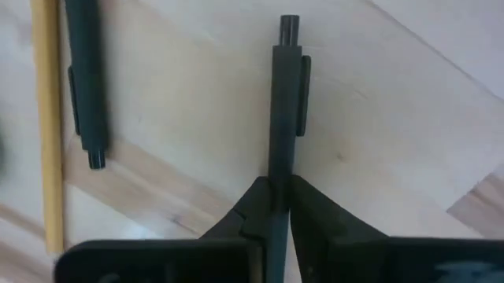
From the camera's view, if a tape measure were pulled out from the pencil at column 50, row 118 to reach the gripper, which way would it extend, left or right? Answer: right
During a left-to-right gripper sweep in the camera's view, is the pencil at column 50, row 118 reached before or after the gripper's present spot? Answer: before
